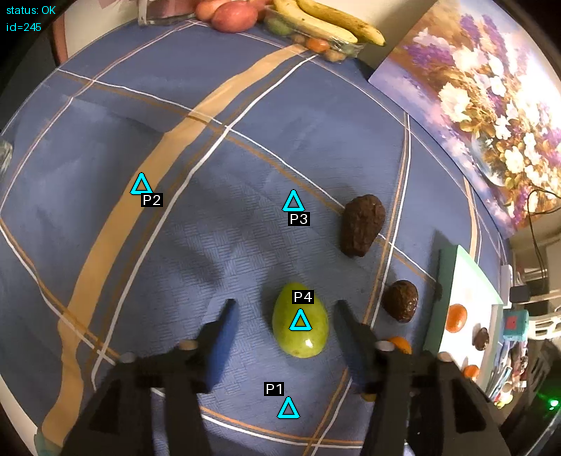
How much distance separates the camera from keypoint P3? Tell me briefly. About 0.178 meters.
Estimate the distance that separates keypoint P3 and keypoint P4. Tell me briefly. Somewhere around 0.098 meters.
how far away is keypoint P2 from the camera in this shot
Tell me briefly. 0.139 meters or so.
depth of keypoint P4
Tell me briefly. 0.128 meters, roughly.
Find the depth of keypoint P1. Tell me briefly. Close to 0.140 meters.
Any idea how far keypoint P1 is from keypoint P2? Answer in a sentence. It's about 0.215 meters.
